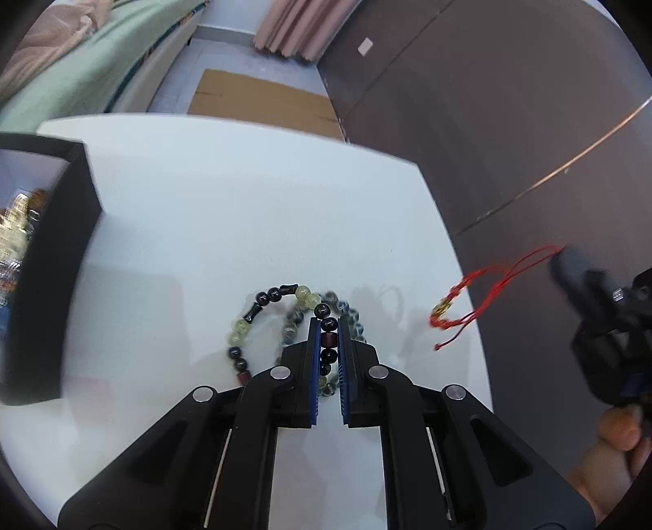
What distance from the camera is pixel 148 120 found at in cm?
14.3

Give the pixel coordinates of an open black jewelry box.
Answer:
(78, 245)

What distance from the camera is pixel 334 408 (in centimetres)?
13.8

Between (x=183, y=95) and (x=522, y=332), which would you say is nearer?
(x=522, y=332)

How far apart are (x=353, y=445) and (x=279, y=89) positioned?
132.0cm

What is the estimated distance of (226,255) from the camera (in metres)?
0.143

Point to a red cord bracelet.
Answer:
(448,310)

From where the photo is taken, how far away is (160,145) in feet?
0.468

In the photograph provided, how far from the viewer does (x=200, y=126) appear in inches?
6.57

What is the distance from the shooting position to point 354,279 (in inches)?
7.25

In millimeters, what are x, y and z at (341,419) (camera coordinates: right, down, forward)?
(10, 100, 136)

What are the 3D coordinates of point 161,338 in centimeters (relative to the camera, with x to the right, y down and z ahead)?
(-8.7, 4.0, 10.6)

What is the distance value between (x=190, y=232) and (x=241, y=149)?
0.086m

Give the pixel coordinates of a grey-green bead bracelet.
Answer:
[291,322]

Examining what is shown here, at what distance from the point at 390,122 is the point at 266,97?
1.865 ft

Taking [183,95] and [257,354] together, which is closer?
[257,354]

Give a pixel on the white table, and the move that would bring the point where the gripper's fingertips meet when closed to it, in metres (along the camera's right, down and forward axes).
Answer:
[245,204], offset (-0.055, -0.074, 0.032)

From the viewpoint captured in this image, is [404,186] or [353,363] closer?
[353,363]

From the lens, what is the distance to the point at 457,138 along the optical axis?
23.46 inches

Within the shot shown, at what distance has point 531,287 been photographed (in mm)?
438

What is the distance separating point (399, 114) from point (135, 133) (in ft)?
2.897
